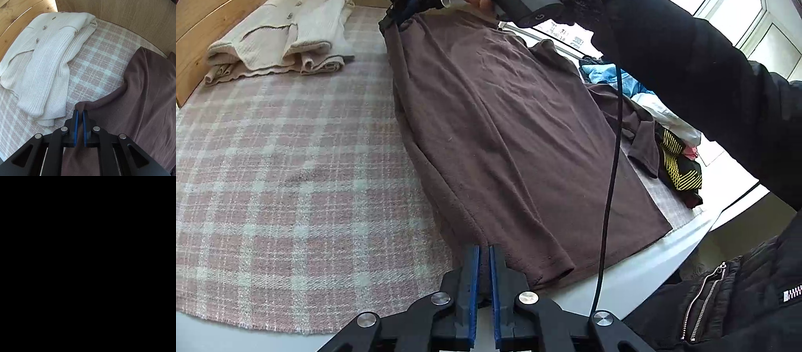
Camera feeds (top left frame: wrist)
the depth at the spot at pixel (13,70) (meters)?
0.147m.
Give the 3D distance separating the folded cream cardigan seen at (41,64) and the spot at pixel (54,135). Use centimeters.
11.7cm.
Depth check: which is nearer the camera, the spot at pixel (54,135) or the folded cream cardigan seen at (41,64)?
The spot at pixel (54,135).
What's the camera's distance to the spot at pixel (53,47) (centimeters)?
13.0cm.
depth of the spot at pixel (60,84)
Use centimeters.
14.4cm.
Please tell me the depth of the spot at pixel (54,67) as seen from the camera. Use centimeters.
12.9cm.
